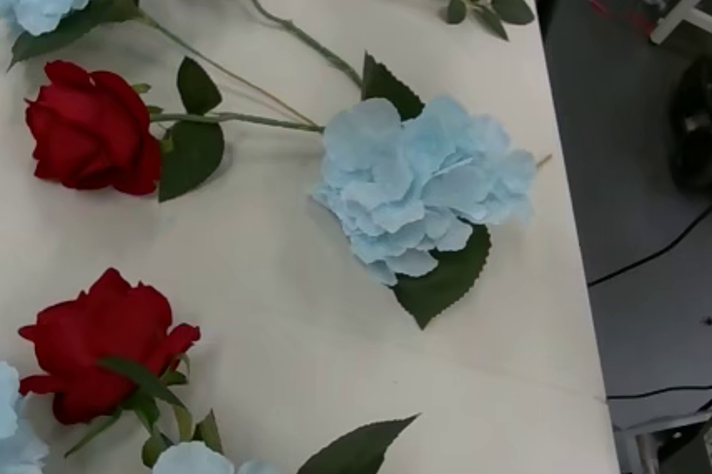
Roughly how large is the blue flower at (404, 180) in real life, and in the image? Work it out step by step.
Real size ≈ 13.5 cm
Edges: (338, 218), (501, 126)
Apparent size = √((501 − 338)² + (218 − 126)²) = 187 px
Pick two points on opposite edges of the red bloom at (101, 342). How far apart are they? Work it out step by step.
Real size ≈ 7.8 cm
Edges: (35, 393), (161, 296)
Apparent size = √((161 − 35)² + (393 − 296)²) = 159 px
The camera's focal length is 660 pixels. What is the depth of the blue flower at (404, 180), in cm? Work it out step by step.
Depth = focal length × real size ÷ apparent size = 660 × 13.5 ÷ 187 = 47.6 cm
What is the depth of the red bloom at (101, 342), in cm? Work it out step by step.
Depth = focal length × real size ÷ apparent size = 660 × 7.8 ÷ 159 = 32.4 cm
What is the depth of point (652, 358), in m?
1.684
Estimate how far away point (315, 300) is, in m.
0.459
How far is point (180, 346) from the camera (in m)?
0.350
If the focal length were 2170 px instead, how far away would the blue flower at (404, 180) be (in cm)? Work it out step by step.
Depth = focal length × real size ÷ apparent size = 2170 × 13.5 ÷ 187 = 156.7 cm
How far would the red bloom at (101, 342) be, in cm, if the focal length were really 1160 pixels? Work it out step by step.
Depth = focal length × real size ÷ apparent size = 1160 × 7.8 ÷ 159 = 56.9 cm
